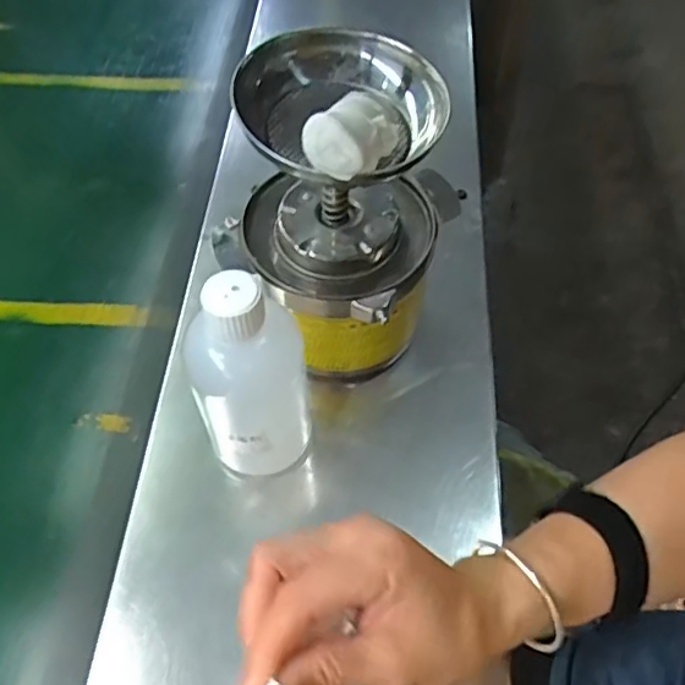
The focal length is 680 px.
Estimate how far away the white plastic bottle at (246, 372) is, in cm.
45.2
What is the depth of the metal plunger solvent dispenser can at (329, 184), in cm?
47.6
